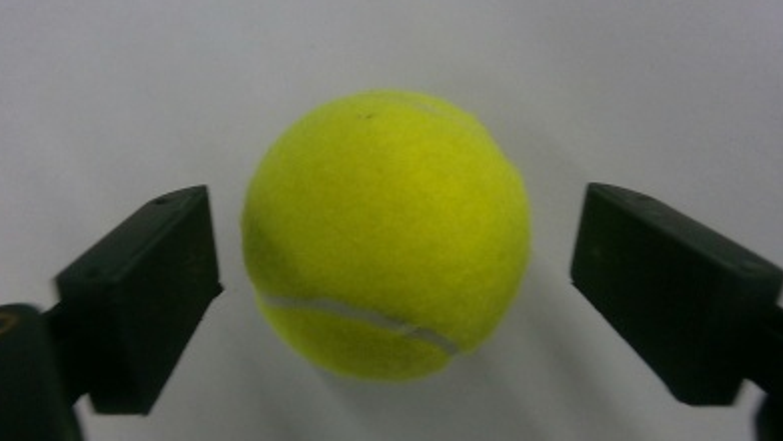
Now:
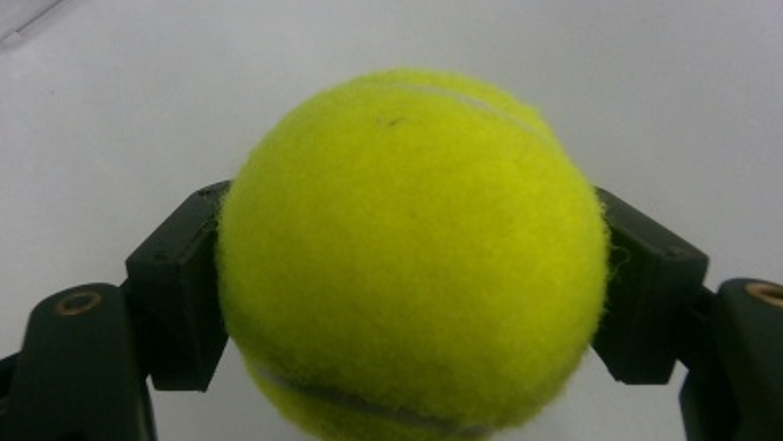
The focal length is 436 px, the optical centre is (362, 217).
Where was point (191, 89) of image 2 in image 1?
[89, 27]
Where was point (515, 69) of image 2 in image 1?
out of view
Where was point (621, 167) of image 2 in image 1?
[566, 55]
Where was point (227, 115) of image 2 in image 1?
[128, 50]
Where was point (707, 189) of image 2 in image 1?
[668, 68]
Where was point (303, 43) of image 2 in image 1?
out of view
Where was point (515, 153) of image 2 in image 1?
moved
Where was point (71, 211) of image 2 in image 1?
out of view
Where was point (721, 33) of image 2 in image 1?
out of view
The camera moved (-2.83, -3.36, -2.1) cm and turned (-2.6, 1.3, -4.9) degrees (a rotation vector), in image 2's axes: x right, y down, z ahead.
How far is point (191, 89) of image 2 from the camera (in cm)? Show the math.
In image 1: (89, 27)
Lens distortion: small
With the camera's turn undone = (89, 27) rotated by (2.6, -1.3, 4.9) degrees = (87, -24)
Shift in y = -24 - 89 = -113 px
Pixels from centre = -24 - 217 = -241 px
Depth = (focal length * move down - pixels from centre * move ahead) / shift = (436 * (-3.36) - (-241) * (-2.1)) / (-113) = (-1464.96 - 506.1) / (-113) = -1971.06 / (-113) = 17.4 cm
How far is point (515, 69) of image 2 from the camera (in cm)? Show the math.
In image 1: out of view, so can't triangulate
Depth by eye: about 16.2 cm
